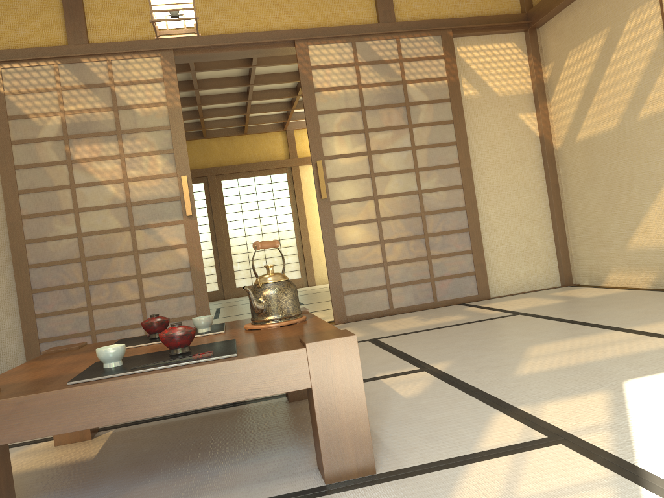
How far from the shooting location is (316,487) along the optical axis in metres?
1.40

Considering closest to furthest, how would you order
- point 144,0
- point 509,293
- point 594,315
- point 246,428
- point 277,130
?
point 246,428 < point 594,315 < point 144,0 < point 509,293 < point 277,130

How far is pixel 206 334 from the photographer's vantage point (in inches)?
77.3

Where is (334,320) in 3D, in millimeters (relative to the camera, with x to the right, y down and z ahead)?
(23, 563, 4516)

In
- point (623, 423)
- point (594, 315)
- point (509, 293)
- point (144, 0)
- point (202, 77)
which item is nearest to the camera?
point (623, 423)

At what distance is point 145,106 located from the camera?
4315 mm

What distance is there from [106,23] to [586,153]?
386 cm

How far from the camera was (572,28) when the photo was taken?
451cm

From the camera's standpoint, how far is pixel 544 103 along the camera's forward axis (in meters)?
4.93

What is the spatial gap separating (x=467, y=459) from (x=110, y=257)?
3.45 m

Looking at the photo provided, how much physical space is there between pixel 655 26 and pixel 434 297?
2.41m

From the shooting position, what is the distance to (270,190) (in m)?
10.5

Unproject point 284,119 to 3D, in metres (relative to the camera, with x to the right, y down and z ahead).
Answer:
(-0.80, -2.21, 9.83)

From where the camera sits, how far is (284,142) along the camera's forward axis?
10.6 m

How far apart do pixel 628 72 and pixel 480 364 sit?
2709 millimetres

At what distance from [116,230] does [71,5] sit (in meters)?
1.72

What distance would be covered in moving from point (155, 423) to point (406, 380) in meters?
1.01

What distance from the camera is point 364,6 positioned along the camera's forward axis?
187 inches

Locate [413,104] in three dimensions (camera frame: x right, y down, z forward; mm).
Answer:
(663, -1181, 4687)

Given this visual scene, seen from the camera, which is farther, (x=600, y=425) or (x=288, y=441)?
(x=288, y=441)

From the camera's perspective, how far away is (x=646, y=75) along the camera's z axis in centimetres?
383

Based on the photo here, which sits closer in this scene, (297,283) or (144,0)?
(144,0)

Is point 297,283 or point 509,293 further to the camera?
point 297,283
